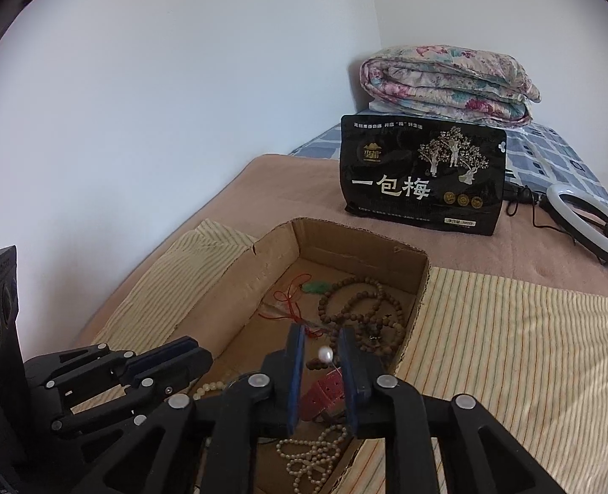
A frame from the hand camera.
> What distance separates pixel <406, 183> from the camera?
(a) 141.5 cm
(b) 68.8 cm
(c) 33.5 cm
(c)
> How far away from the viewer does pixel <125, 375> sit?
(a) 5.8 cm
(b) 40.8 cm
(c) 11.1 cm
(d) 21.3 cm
(c)
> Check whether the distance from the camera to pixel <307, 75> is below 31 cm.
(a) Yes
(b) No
(b)
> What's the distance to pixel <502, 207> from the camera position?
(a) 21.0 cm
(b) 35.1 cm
(b)
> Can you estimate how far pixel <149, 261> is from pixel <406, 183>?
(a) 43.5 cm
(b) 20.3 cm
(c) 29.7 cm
(a)
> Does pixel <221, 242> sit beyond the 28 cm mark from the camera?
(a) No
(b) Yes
(b)
